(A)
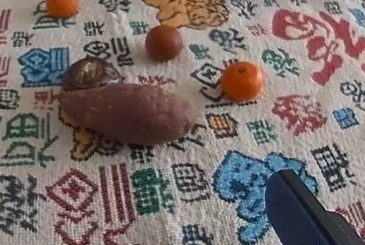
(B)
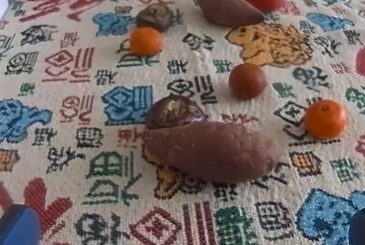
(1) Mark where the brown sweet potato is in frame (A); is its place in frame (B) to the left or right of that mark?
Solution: right
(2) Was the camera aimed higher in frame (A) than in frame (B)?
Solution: no
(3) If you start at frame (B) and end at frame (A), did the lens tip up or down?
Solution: down
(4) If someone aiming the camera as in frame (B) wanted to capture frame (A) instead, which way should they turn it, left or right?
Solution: right
